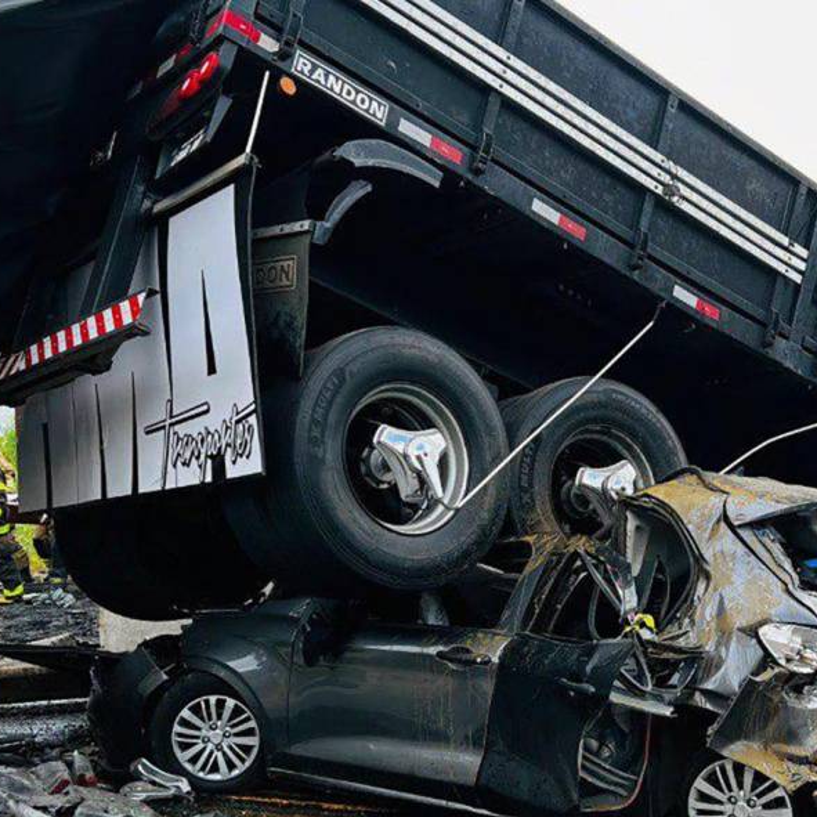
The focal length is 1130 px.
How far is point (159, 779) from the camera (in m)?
5.44
